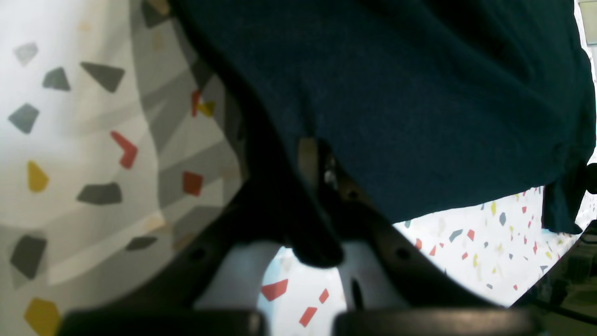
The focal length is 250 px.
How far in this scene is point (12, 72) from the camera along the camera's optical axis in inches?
2.66

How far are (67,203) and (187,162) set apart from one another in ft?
0.12

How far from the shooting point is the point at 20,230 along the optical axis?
0.231ft

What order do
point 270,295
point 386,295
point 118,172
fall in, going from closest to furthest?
1. point 386,295
2. point 118,172
3. point 270,295

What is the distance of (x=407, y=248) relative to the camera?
0.220 feet

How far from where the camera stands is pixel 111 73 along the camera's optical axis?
0.08 metres

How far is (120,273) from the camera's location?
83mm

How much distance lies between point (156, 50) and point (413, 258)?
103 mm

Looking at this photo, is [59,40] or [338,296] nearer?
[59,40]

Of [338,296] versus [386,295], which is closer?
[386,295]

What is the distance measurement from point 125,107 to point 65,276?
5.5 cm

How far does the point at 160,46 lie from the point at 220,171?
0.05 m

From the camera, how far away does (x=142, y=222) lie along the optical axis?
0.09 meters

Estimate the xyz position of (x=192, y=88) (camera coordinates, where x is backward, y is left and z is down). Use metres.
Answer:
(-0.094, 0.041, -0.031)

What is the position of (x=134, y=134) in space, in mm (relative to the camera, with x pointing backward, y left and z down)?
(-84, 56, -12)

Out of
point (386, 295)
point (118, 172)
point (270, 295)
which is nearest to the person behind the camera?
point (386, 295)

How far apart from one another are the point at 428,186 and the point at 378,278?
0.12 metres

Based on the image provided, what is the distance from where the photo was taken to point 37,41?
7.0 cm

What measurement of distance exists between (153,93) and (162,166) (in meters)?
0.03

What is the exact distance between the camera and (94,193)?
79 mm

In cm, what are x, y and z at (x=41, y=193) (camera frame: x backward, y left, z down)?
(-7.2, 7.6, 0.7)

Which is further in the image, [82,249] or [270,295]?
[270,295]

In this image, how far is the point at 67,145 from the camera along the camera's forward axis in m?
0.07
